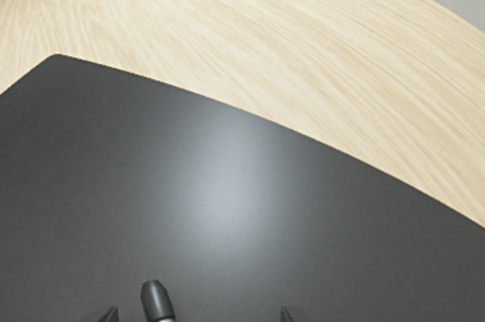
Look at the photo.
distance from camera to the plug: 6.7 inches
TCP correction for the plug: left 0.9 inches and up 0.1 inches
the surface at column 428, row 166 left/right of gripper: right
